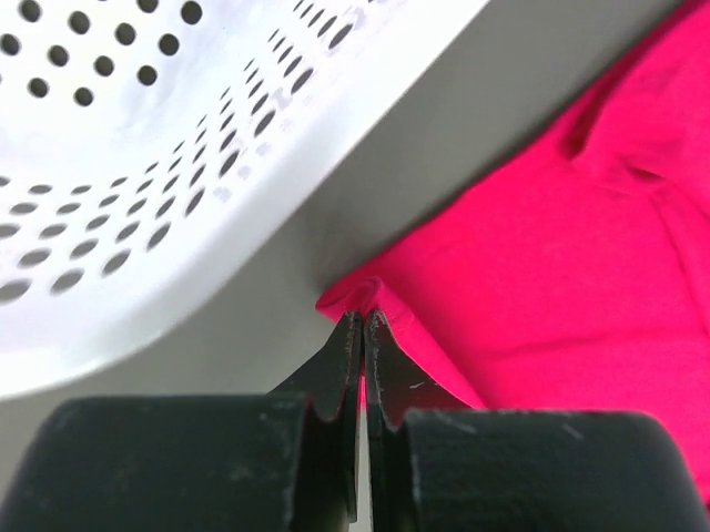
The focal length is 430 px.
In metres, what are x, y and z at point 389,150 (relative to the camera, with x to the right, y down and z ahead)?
(0.011, -0.045, 0.169)

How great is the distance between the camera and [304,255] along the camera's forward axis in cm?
18.1

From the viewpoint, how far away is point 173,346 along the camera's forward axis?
0.620 feet

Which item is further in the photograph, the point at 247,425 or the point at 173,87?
the point at 173,87

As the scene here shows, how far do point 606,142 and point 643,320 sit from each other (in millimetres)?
117

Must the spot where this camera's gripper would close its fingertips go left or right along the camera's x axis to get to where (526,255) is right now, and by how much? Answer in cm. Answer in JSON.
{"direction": "right", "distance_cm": 7.6}

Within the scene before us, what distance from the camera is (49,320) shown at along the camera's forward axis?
9.6 centimetres

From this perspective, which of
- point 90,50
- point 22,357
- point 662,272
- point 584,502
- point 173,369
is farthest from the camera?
point 662,272

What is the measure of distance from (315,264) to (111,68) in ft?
0.326

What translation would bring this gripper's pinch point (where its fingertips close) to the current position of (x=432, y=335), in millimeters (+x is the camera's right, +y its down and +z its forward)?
(34, 14, 61)

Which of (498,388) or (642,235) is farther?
(498,388)

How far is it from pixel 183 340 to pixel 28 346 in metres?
0.100

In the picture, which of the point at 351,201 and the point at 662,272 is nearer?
the point at 351,201

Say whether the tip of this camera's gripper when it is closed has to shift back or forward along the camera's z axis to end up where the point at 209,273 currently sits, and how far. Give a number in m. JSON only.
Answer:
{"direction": "back", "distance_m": 0.061}

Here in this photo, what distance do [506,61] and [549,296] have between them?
0.114m

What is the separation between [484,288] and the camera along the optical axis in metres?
0.206

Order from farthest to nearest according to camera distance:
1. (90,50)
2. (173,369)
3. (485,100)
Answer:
(173,369)
(485,100)
(90,50)

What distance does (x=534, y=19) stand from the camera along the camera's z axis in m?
0.157

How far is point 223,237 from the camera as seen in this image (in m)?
0.087

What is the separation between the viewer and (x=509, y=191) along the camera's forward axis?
184mm

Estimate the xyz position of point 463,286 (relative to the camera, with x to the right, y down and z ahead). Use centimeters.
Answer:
(4.8, 0.9, 20.3)

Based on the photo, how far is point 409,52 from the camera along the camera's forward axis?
78mm

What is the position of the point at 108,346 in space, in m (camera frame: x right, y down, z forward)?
(-0.053, 0.017, 0.091)

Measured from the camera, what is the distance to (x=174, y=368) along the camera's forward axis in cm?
19.5

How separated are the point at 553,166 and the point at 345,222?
0.300 feet

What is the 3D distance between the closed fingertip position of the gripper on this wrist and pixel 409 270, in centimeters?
5.2

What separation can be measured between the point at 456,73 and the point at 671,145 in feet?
0.350
